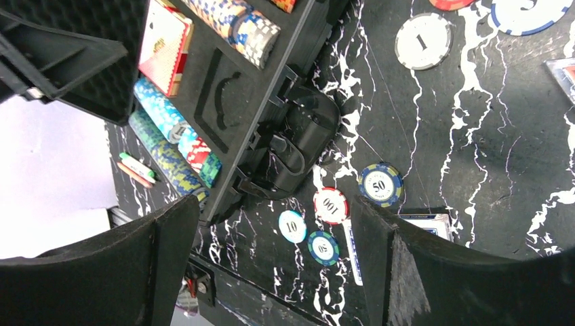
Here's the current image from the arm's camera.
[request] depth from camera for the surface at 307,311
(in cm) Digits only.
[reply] 37
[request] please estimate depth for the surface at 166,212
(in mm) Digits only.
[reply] 114
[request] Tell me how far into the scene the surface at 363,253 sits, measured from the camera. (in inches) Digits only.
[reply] 5
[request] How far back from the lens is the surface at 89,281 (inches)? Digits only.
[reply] 3
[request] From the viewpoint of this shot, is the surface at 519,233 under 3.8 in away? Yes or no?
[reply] No.
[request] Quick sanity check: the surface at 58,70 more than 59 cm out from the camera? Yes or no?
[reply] No.
